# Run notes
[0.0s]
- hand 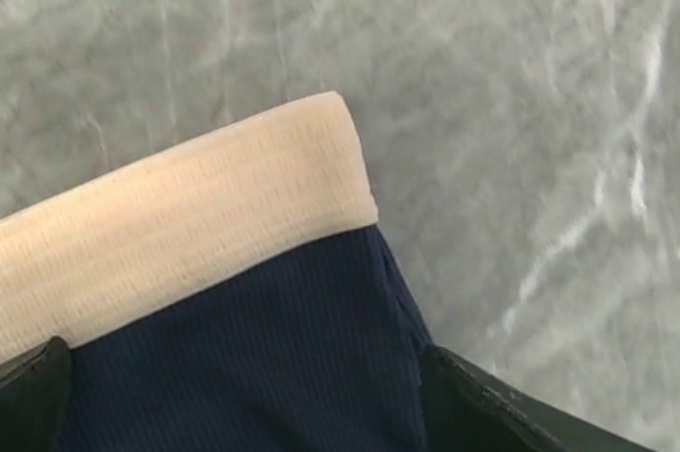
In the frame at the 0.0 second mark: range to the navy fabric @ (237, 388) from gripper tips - 1.4cm
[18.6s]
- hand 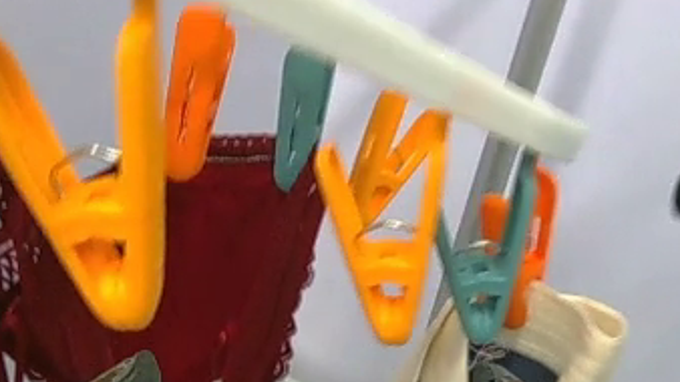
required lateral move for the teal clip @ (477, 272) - right
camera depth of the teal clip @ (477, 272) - 24.1cm
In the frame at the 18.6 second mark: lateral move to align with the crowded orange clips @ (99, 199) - 3.7cm to the left
